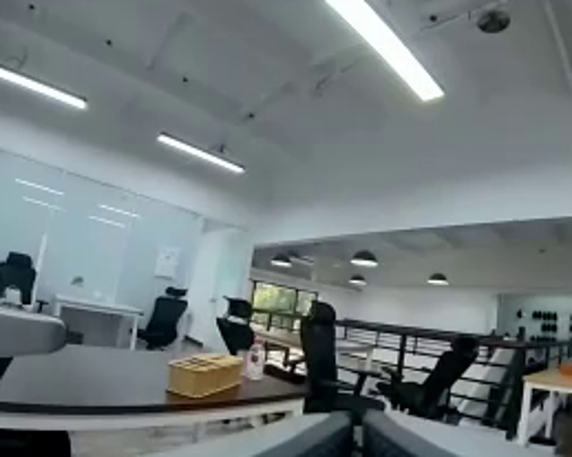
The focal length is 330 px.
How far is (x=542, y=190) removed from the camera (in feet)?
7.93

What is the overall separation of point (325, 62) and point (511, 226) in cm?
259.9

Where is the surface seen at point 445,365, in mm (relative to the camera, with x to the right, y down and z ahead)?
(1186, 1051, 2222)

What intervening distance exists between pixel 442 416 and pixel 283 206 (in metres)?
4.05

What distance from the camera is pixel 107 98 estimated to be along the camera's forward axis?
15.689 ft

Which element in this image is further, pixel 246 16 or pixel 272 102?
pixel 272 102

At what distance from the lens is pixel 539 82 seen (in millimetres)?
2550

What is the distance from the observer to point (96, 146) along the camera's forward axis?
4.79m

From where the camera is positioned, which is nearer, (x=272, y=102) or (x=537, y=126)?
(x=537, y=126)

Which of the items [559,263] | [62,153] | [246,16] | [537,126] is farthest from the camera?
[62,153]

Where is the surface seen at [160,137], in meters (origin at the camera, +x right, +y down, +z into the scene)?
(-1.562, -1.108, 4.085)

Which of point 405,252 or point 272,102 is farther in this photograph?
point 405,252

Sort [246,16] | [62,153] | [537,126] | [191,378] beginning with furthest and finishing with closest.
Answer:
[62,153], [246,16], [537,126], [191,378]

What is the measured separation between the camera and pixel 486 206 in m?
2.83

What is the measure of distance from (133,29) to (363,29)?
293.1 centimetres

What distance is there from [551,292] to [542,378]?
108.55 inches

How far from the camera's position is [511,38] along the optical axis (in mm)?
2269

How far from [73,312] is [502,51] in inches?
231.03

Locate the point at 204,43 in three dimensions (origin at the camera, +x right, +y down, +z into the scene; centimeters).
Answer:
(-96.8, -206.9, 358.0)

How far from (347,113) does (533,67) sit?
7.498 feet

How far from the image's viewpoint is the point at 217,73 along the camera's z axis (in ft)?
13.41

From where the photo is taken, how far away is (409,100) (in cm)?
355.7

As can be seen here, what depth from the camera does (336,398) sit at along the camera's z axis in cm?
208.4
